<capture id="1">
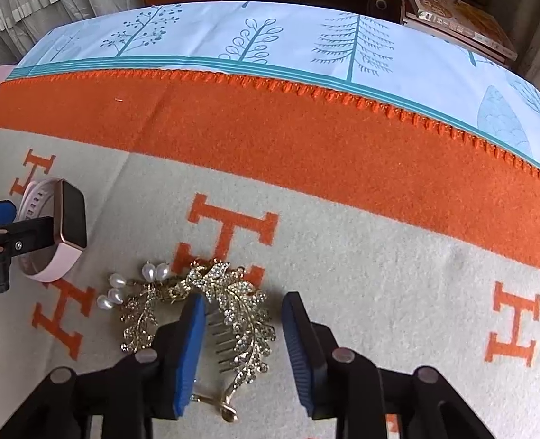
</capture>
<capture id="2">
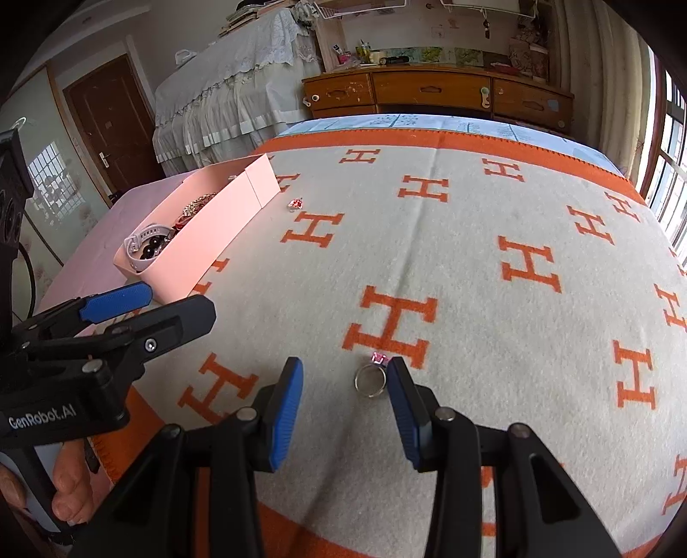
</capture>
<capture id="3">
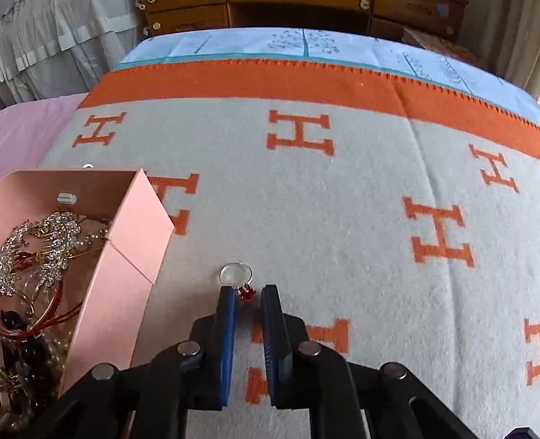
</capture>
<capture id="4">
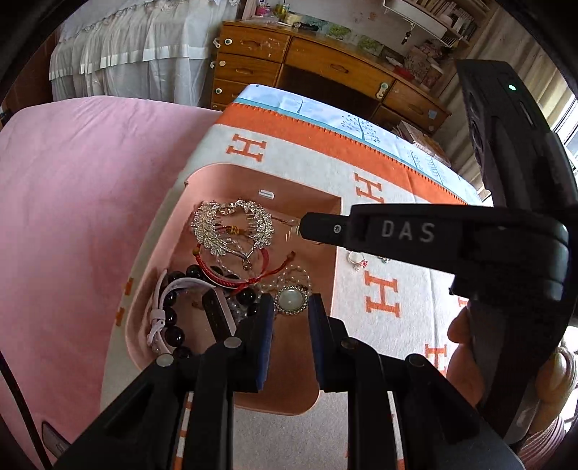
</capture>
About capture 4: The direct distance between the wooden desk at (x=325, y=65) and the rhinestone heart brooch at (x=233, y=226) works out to 0.98 metres.
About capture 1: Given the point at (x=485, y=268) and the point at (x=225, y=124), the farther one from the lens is the point at (x=225, y=124).
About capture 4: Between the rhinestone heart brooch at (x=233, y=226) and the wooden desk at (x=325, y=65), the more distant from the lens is the wooden desk.
